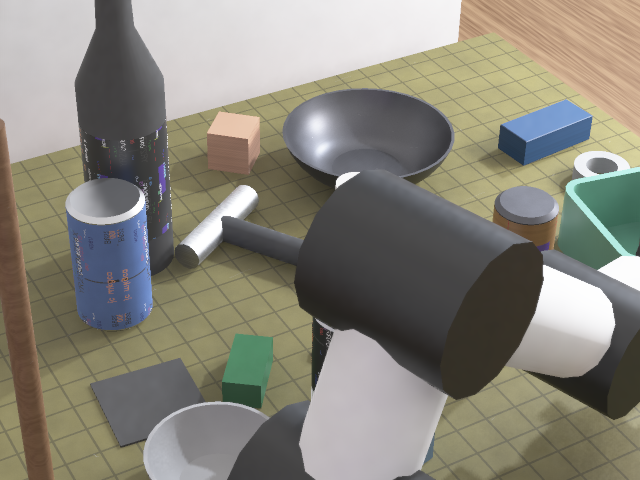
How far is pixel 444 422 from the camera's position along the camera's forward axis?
1122 mm

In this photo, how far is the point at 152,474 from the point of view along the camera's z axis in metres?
1.022

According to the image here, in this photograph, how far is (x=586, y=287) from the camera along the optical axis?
960 mm

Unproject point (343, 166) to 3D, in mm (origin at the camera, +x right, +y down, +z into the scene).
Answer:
(24, -75, 1414)

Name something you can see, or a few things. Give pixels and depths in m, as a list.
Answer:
- tile (145, 398): 1.136 m
- block (248, 370): 1.132 m

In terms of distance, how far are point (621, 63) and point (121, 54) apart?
1865mm

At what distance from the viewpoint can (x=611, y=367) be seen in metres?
0.976

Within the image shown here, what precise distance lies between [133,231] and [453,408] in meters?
0.302

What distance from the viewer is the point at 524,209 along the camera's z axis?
113.2 centimetres

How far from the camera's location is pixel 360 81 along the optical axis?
1.560 m

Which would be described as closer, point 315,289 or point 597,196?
point 315,289

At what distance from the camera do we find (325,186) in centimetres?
139.1

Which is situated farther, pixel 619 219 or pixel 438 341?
pixel 619 219

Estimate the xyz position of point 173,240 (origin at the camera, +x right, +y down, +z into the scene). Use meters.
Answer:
(-0.139, 0.000, 1.314)

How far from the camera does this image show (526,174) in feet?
4.641

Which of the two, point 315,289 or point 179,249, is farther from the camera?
point 179,249

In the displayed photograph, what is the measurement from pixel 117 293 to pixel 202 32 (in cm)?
47.0

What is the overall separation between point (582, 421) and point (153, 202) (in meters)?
0.415
